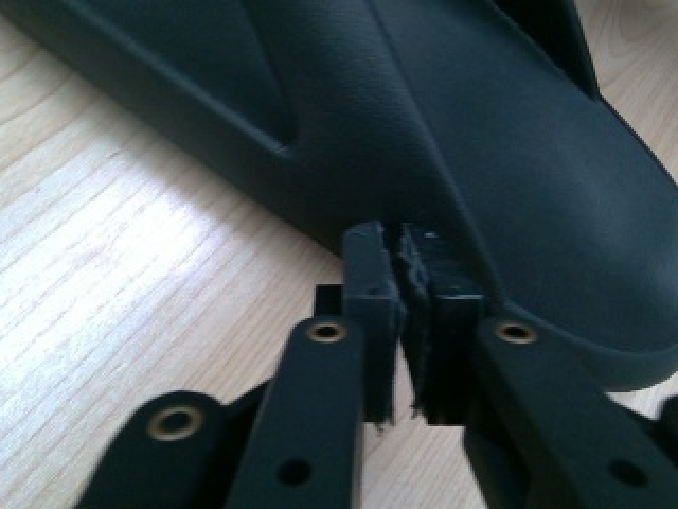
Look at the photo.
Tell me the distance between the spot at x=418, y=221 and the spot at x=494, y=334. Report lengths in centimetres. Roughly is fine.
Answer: ~3 centimetres
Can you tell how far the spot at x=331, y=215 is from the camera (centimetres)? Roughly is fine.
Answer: It's about 10 centimetres away.
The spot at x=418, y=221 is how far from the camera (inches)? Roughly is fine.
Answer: Roughly 4 inches.
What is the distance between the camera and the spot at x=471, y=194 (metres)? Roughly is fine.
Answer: Roughly 0.11 metres.
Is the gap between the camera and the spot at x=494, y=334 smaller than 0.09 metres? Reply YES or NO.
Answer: YES
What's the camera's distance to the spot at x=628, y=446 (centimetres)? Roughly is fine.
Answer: That's 5 centimetres.
